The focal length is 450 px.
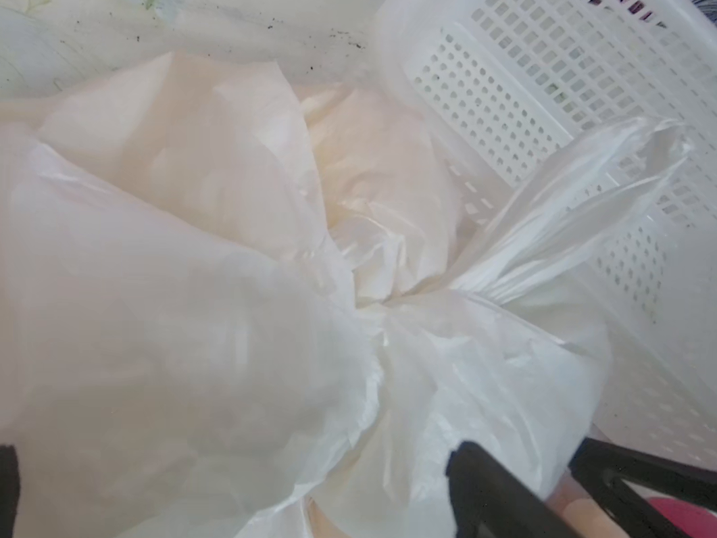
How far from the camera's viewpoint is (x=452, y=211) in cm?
17.8

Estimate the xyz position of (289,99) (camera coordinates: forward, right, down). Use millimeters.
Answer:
(151, -24, -55)

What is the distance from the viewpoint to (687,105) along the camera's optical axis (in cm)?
41.2

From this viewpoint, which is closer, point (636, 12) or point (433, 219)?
point (433, 219)

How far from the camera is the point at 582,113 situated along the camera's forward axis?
1.403ft

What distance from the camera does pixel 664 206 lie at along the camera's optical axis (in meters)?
0.47

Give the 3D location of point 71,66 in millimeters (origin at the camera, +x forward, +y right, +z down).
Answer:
(222, -163, -109)

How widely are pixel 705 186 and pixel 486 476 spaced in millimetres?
449

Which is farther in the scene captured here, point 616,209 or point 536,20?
point 536,20

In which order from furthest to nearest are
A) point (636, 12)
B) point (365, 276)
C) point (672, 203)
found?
point (672, 203) > point (636, 12) > point (365, 276)

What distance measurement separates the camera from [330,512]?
0.507 feet

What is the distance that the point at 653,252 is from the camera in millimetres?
464

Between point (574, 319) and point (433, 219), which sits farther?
point (574, 319)

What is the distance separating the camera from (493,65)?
1.372 ft

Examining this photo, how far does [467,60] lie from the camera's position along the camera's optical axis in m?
0.40

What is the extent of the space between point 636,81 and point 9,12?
0.45 meters

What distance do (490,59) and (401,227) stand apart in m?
0.32

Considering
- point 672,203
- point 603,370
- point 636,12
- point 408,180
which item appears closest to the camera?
point 408,180

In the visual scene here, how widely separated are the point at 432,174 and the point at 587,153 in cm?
6.4

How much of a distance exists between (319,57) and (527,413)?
0.26 meters

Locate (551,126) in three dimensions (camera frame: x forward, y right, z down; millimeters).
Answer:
(437, 157, -117)

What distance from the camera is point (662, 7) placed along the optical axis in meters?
0.37

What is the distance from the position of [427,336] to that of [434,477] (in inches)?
1.42
